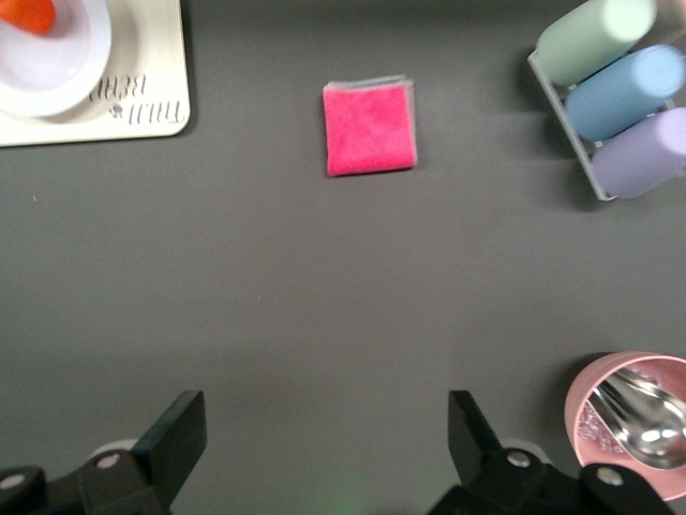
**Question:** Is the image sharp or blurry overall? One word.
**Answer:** Sharp

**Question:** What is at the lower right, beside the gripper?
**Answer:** A pink cup holding a metal spoon

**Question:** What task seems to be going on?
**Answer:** A two-fingered robot gripper seems to be about to handle items on a grey tabletop, perhaps the folded cloth.

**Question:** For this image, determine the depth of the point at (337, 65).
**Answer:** Roughly 56.2cm

